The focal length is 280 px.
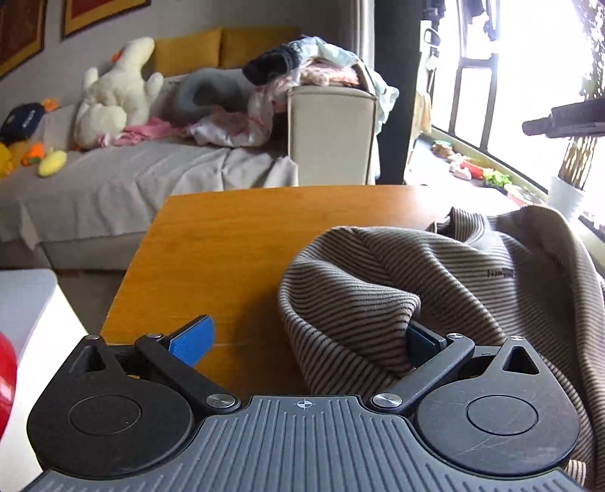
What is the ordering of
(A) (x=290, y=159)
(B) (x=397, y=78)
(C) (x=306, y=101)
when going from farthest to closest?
(B) (x=397, y=78) > (A) (x=290, y=159) > (C) (x=306, y=101)

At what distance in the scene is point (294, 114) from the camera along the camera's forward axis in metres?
0.68

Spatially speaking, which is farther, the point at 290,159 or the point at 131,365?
the point at 290,159

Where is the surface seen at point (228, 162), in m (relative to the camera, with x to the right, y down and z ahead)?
(-0.211, -0.245, 0.756)

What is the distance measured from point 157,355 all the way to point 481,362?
0.11 metres

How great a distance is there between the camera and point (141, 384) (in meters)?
0.06

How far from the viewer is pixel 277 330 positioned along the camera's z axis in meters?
0.20

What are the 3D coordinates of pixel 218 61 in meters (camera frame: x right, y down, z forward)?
(-0.429, -0.956, 1.162)

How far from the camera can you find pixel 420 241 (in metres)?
0.18

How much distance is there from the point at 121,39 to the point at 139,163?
3.566ft

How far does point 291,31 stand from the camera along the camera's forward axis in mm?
1131

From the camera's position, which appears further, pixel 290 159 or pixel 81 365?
pixel 290 159

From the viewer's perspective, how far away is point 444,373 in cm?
7.0

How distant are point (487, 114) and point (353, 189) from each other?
2.88 metres

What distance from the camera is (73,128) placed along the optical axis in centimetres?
104.5

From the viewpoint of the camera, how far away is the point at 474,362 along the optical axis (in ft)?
0.26

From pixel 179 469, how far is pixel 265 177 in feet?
2.49

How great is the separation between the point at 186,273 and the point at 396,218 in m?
0.25

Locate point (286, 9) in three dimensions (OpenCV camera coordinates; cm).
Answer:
(-8.5, -125.5, 108.0)

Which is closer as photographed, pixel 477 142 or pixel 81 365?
pixel 81 365

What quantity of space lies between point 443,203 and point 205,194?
35.1 centimetres

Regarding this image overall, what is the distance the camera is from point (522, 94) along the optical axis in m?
1.66

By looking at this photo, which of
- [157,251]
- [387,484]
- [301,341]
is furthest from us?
[157,251]
